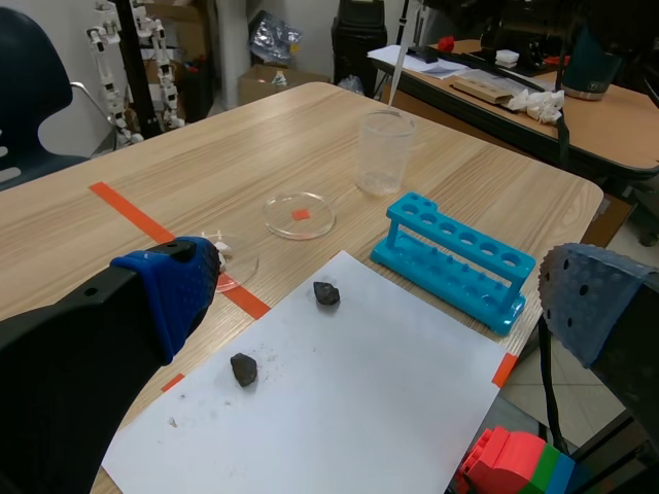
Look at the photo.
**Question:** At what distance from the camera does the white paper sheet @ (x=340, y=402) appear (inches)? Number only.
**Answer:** 13.4

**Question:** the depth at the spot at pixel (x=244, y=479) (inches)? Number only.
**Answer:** 11.5

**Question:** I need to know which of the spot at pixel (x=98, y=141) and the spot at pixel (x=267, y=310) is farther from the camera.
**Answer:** spot at pixel (x=98, y=141)

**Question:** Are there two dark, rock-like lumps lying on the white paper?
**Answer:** Yes, two dark lumps are lying on the white paper.

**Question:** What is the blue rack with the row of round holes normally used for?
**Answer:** It is normally used for holding test tubes upright.

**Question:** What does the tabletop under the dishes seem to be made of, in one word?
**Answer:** Wood

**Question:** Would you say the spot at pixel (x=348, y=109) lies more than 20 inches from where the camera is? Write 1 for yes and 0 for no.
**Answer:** 1

